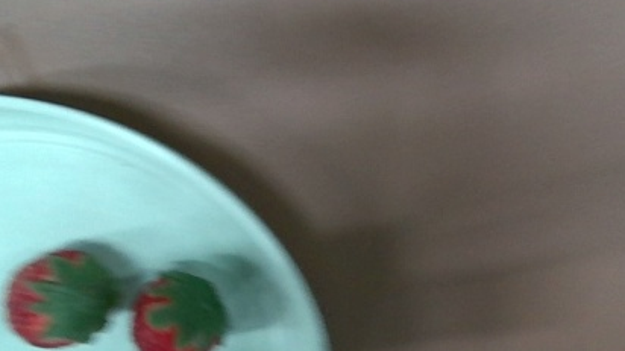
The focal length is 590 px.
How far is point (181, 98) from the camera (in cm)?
19.0
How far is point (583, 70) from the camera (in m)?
0.192
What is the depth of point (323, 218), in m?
0.206
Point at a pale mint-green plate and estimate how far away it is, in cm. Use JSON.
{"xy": [3, 180], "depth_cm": 19.1}
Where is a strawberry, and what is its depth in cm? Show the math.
Pixel: (179, 309)
Opposite edges: (134, 339), (218, 297)
Size in the image = sqrt((218 - 134)^2 + (339 - 297)^2) = 94 px
True size: about 2.9 cm
Depth = focal length * true size / size in the image = 590 * 2.9 / 94 = 18.2 cm
